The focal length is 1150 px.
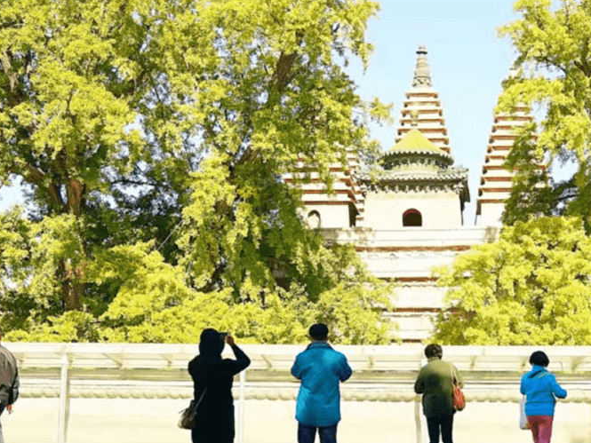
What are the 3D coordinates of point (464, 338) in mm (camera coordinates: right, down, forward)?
(4138, 2878, 28053)

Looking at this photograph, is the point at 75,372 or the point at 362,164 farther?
the point at 362,164

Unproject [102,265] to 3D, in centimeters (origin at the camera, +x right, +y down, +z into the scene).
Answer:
(-466, 107, 2829)

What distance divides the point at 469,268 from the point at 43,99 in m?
11.3

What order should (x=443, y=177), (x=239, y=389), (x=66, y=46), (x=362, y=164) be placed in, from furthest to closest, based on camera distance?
(x=443, y=177) > (x=362, y=164) > (x=66, y=46) > (x=239, y=389)

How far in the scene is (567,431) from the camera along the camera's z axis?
1857 centimetres

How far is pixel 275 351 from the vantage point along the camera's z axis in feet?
57.7

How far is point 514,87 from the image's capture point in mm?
28641

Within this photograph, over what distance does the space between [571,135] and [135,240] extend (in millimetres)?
11647

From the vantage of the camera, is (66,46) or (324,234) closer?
(66,46)

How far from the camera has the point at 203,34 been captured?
1177 inches

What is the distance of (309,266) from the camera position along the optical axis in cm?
3136

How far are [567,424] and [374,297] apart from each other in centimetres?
1325

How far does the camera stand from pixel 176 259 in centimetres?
3074

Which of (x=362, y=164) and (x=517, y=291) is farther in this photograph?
(x=362, y=164)

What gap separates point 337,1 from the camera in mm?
30089

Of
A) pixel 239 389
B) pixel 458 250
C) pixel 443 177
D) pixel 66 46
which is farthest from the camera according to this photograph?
pixel 443 177

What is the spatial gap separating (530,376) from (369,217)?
4359cm

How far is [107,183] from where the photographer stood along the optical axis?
29.4 metres

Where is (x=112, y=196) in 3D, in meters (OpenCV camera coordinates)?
(-4.94, -0.68, 31.50)

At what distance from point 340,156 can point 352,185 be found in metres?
27.5

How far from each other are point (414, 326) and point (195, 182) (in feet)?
64.7

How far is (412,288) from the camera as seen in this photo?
4685 cm
